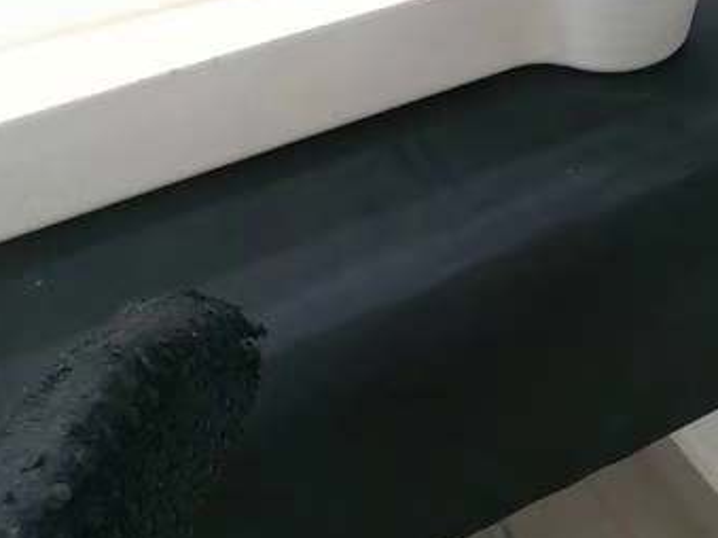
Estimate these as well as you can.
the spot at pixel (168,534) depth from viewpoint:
8.0 centimetres
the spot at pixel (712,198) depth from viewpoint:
20.7 centimetres
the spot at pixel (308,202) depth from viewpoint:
21.6 centimetres
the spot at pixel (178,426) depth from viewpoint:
8.1 centimetres
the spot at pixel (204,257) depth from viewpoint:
20.8 centimetres
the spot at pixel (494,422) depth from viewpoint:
21.5 centimetres
